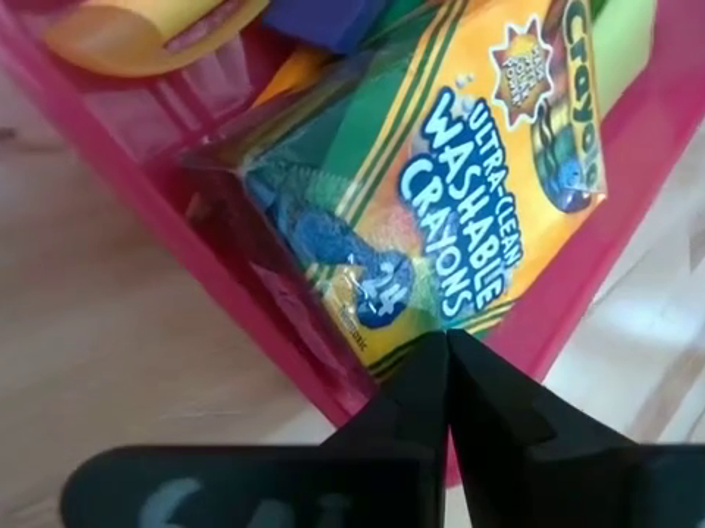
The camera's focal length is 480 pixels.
> So how far away from us is the yellow-green crayon box at pixel (482, 192) in this picture? Give it in centimetres. Return JSON.
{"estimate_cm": 9.8}
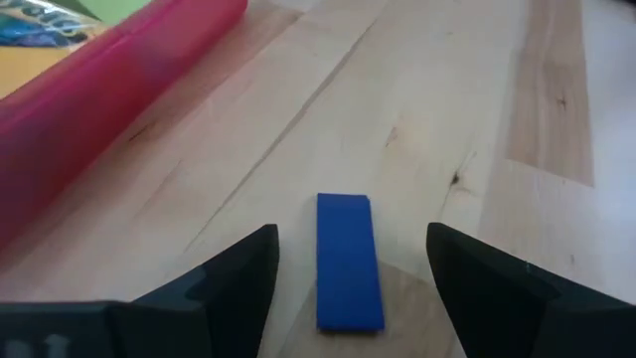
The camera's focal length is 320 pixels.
> So how far away from us is the small flat blue rectangular eraser at pixel (349, 261) in this picture? Give it in centimetres. Return JSON.
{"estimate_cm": 10.7}
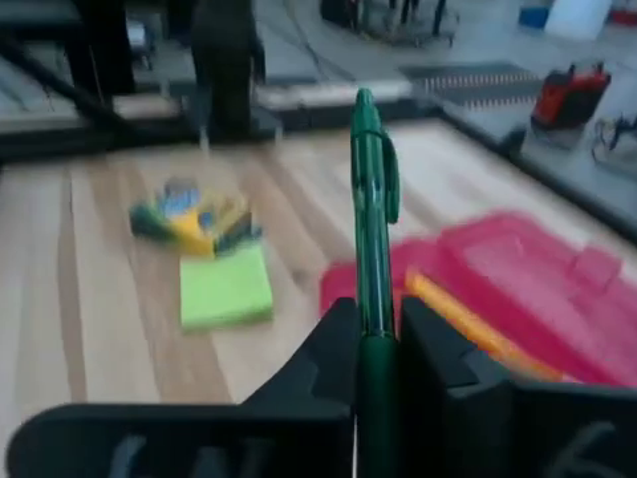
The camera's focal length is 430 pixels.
> So how far away from us is the green pen at pixel (368, 211) in this picture? Give it in centimetres. Return JSON.
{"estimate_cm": 11.7}
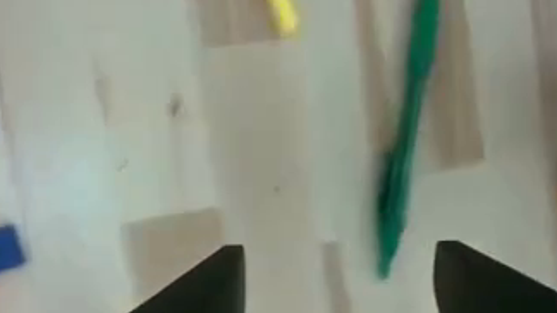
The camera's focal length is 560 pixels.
> So how far away from us is point (50, 184) in this picture? Give it in centimetres. Return JSON.
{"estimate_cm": 25.4}
